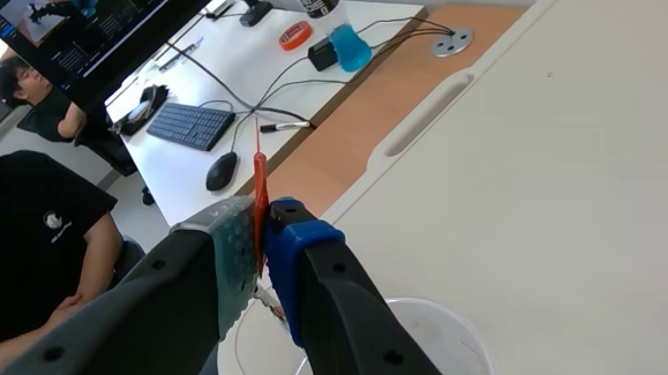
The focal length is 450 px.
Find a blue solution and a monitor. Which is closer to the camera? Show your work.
Blue solution: at (353, 51), depth ≈ 90.2 cm
Monitor: at (84, 27), depth ≈ 111.2 cm
Compare the depths: 90.2 < 111.2
Closer: blue solution
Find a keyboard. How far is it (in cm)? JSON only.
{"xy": [192, 126], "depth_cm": 117.0}
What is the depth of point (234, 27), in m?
1.520
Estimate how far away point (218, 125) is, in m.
1.083
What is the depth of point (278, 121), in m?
0.960
